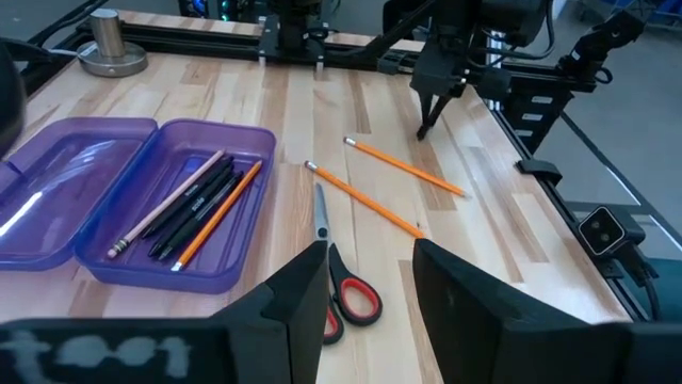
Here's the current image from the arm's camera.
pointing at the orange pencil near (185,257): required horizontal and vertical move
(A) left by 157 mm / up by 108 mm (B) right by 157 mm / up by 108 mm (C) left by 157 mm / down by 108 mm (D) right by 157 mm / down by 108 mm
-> (C) left by 157 mm / down by 108 mm
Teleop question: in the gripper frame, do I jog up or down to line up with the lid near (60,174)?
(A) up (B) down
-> (B) down
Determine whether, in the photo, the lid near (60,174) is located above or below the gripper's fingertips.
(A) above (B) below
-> (A) above
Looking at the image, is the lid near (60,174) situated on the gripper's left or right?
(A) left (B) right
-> (A) left
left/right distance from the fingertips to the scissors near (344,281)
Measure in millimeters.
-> Left by 9 mm.
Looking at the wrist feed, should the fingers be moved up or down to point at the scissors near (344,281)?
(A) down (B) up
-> (A) down
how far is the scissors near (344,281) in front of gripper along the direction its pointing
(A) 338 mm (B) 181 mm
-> (B) 181 mm
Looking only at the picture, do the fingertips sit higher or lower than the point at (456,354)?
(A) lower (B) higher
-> (B) higher
